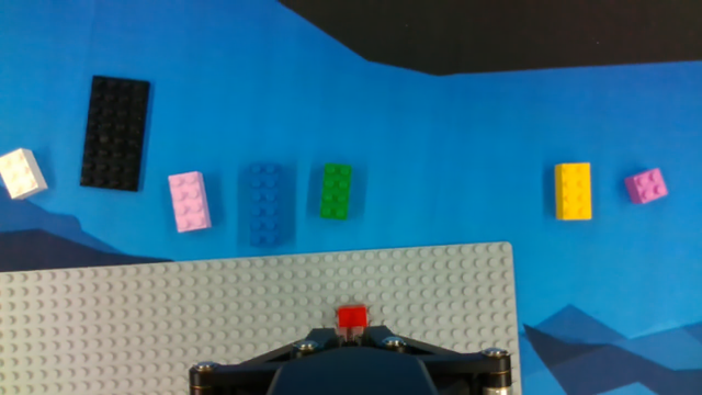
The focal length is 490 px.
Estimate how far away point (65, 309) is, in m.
0.285
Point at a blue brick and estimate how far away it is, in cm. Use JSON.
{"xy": [264, 171], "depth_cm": 28.8}
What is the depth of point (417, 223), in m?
0.291
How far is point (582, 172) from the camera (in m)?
0.283
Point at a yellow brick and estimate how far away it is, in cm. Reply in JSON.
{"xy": [574, 190], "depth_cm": 28.5}
